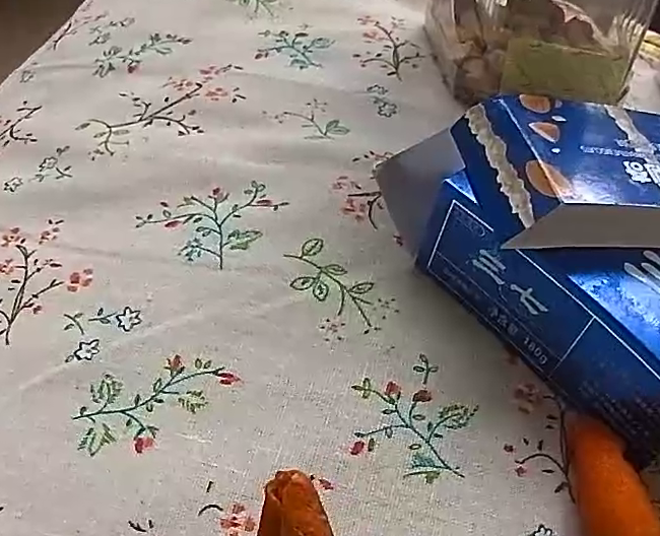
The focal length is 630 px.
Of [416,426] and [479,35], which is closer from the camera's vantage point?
[416,426]

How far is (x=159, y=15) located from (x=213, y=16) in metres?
0.032

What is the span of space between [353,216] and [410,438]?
0.297 feet

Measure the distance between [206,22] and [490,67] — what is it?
0.156 m

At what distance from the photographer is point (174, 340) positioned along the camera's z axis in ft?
0.667

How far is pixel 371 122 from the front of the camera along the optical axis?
0.280m

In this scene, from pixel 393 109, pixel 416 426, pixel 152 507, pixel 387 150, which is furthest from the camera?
pixel 393 109

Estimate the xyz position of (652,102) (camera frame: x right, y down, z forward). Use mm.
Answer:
(182, -106, 319)

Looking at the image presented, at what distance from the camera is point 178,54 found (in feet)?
1.034

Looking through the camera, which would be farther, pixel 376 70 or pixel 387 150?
pixel 376 70

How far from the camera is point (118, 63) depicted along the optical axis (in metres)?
0.312

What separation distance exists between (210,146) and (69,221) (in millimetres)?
67

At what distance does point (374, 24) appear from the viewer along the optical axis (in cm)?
32.9

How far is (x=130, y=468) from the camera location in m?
0.175

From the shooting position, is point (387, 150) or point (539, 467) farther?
point (387, 150)

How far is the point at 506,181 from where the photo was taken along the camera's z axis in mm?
188

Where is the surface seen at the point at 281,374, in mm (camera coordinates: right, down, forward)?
(-15, 34, 196)

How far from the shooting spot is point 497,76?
27.8cm

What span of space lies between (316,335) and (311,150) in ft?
0.303

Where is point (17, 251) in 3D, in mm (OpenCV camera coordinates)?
(-123, -12, 230)

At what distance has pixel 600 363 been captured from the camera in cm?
17.9

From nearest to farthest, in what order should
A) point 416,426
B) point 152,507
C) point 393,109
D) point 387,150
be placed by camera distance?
point 152,507, point 416,426, point 387,150, point 393,109

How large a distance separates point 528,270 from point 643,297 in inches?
1.47
